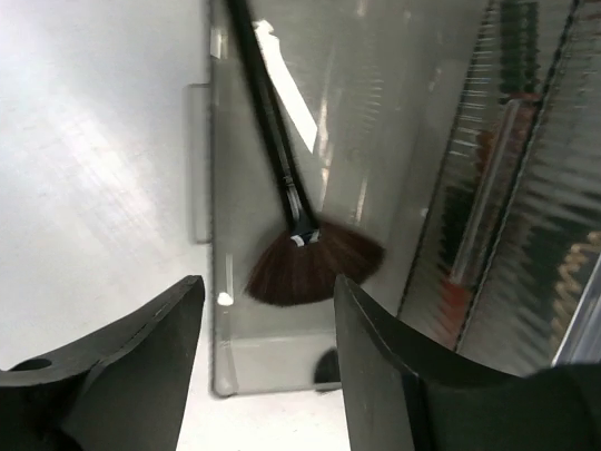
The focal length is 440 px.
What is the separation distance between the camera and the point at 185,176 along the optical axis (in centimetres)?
24.0

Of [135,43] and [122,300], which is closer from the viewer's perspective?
[135,43]

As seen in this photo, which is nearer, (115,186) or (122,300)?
(115,186)

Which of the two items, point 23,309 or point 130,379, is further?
point 23,309

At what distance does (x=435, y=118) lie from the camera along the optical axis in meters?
0.257

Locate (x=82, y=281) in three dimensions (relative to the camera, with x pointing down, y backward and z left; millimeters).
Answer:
(32, -247, 126)

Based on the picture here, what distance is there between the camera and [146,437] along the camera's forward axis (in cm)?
9.0

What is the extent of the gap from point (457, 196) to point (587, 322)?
85 mm

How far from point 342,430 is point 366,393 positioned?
9.88 inches

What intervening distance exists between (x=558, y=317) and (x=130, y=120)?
208 mm

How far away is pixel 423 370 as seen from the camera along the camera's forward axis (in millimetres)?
72

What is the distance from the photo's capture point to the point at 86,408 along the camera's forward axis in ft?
0.207

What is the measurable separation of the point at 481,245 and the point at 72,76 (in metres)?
0.206

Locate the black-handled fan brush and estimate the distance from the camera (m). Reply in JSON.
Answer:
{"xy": [314, 264], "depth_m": 0.262}

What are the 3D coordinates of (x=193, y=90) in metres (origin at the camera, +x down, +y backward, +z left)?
(-0.070, -0.227, 0.056)

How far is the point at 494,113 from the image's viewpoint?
0.573 feet

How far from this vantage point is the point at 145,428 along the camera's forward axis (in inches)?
3.52

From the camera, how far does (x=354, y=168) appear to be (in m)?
0.257
